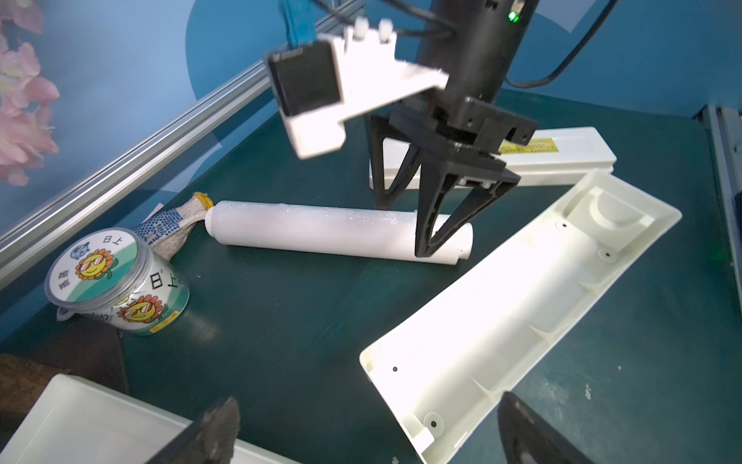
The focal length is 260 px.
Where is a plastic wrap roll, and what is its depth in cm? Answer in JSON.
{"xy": [315, 229], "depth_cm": 29.1}
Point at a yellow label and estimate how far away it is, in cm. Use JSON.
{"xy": [176, 313], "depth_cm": 29.5}
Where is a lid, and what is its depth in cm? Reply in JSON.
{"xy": [99, 269], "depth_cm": 23.7}
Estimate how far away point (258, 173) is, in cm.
42.4
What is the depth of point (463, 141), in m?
0.153
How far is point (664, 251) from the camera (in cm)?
30.6
